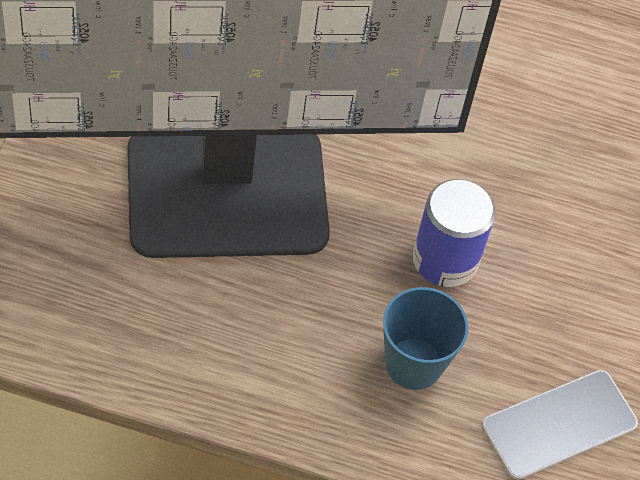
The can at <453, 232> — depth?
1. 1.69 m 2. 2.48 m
1
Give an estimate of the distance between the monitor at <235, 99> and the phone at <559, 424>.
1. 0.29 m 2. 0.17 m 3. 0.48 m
3
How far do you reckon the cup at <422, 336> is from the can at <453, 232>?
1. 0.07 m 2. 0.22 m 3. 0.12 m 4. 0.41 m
3
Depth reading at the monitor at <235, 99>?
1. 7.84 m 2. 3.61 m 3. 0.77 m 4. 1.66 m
4
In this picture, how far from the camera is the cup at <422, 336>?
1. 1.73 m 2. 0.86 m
1
